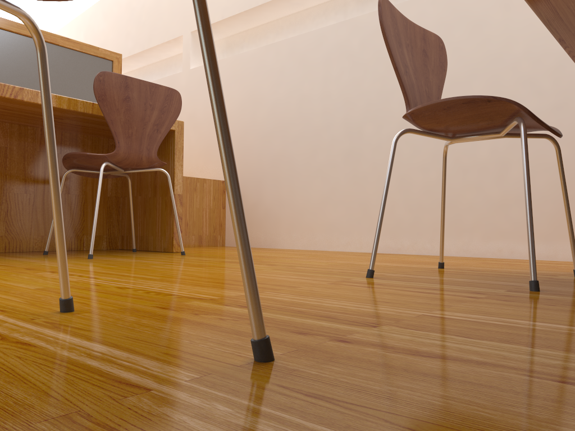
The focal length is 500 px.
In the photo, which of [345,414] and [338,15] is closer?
[345,414]

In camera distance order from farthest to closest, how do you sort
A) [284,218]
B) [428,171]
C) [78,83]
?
[284,218]
[78,83]
[428,171]

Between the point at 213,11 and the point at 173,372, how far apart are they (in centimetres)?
328

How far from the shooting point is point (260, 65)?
2.99 m

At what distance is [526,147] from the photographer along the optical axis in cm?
100

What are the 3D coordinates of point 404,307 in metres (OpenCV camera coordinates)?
(0.17, 0.13, 0.73)

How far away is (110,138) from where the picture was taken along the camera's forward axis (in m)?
2.49

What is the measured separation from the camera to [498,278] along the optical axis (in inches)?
47.3

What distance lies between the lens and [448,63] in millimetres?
2233

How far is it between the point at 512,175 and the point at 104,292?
5.71ft

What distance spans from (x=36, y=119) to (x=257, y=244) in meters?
1.38

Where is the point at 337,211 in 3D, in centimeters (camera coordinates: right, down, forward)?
(26, -2, 260)

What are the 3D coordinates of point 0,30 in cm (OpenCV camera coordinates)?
(-125, -81, 217)

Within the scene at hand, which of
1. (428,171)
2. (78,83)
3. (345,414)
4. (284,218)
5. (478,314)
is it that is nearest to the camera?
(345,414)

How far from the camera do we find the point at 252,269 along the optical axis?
1.39ft

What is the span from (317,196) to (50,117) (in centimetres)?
212

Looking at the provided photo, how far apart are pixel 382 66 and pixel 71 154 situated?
149 cm

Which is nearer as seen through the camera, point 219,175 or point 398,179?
point 398,179

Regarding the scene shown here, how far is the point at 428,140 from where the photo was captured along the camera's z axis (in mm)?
2286

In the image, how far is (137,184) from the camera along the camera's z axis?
96.5 inches

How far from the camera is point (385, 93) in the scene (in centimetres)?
244

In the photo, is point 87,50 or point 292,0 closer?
point 87,50

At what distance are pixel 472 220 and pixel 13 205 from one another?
199cm
